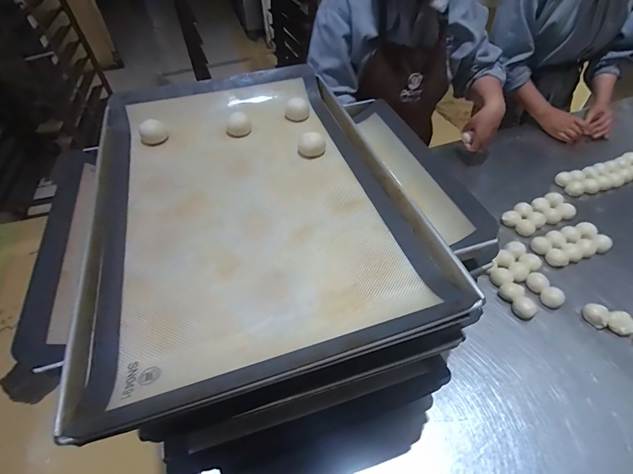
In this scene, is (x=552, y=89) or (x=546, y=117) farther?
(x=552, y=89)

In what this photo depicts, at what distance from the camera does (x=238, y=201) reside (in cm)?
46.6

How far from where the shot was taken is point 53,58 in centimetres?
198.7

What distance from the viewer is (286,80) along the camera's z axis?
25.48 inches

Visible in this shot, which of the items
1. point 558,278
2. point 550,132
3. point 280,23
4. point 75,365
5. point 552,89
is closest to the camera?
point 75,365

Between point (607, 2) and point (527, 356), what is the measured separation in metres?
1.068

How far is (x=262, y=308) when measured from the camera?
0.358 metres

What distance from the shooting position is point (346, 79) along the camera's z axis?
2.976 feet

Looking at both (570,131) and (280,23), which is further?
(280,23)

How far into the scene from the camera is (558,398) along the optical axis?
0.598m

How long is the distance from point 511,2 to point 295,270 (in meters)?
1.147

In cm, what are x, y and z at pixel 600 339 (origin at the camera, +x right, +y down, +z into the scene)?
(55.7, 20.2, 66.6)

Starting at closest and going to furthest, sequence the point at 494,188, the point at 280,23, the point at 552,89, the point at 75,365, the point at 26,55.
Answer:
the point at 75,365 < the point at 494,188 < the point at 552,89 < the point at 26,55 < the point at 280,23

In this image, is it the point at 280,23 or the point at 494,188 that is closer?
the point at 494,188

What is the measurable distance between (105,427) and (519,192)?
1.073 m

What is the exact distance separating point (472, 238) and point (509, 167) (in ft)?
2.435

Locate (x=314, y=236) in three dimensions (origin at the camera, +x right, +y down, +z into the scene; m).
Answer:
(-0.003, -0.001, 0.436)

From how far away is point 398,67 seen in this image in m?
0.876

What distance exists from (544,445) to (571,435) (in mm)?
56

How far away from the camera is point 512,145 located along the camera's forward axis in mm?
1082

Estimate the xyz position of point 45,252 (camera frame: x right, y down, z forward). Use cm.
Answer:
(-32.3, 1.8, 40.5)

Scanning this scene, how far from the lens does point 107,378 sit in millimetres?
308

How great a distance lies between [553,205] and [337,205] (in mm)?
725
